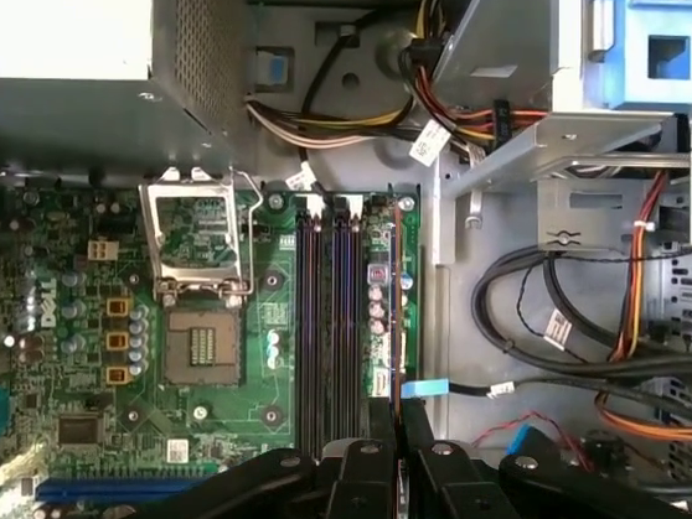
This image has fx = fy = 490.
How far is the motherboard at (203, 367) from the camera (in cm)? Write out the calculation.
Real size ≈ 22.3 cm
Edge pixels: (8, 367), (417, 367)
Apparent size = 417 − 8 = 409 px
Depth = focal length × real size / apparent size = 490 × 22.3 / 409 = 26.7 cm
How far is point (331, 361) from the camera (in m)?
0.26
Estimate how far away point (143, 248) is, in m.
0.27
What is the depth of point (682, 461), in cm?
27.5
